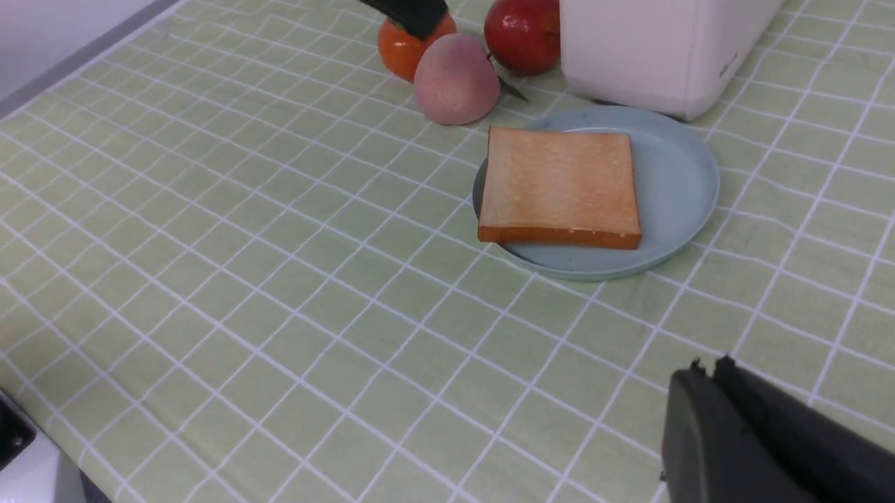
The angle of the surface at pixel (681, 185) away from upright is 79 deg.
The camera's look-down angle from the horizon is 46 deg.
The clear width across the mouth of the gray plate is 18 cm.
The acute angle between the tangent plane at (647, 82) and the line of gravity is 3 deg.
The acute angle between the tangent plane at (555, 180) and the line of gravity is 85 deg.
